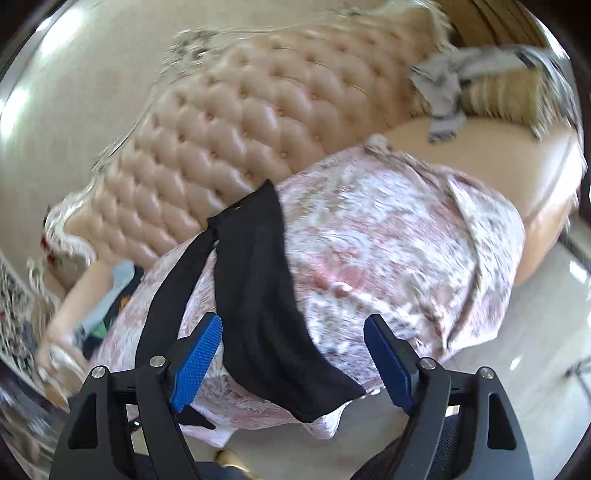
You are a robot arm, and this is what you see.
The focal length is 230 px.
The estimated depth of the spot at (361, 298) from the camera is 8 in.
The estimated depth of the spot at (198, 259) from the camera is 19 in.
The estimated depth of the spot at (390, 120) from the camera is 27 in.
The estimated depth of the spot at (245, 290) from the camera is 11 in.
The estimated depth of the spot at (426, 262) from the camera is 8 in.
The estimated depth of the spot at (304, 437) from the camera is 20 in.
